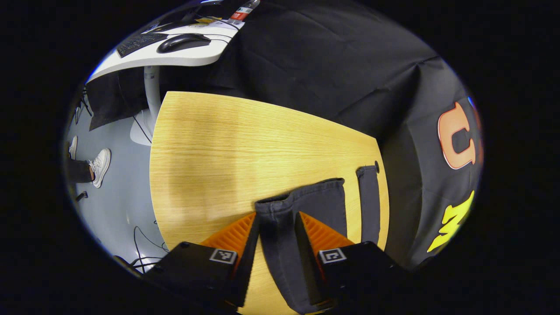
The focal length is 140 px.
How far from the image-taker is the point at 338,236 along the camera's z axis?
0.294 feet

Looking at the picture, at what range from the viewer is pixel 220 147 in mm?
138

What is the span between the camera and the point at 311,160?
0.216 metres

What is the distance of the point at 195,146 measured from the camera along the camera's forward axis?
121 mm

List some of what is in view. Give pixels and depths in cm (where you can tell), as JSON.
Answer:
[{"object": "light wooden table", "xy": [228, 149], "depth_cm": 14.3}, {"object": "jeans", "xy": [369, 205], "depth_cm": 31.3}, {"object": "keyboard", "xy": [140, 42]}, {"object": "white desk", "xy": [175, 54]}]

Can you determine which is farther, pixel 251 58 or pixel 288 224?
pixel 251 58

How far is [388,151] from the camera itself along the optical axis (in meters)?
0.510

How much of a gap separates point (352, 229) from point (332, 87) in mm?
675

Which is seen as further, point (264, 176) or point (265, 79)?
point (265, 79)

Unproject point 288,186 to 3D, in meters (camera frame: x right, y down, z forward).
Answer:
(0.012, 0.038, 0.176)

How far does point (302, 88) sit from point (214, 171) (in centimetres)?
66.8

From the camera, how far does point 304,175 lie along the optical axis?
0.198m

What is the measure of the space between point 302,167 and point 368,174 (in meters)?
0.259

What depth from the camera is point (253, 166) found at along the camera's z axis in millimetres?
155

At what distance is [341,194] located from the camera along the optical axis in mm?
234

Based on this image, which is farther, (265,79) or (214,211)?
(265,79)

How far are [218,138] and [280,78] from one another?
631 millimetres

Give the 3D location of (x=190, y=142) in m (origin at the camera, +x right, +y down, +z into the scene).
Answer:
(-0.088, -0.020, 0.119)
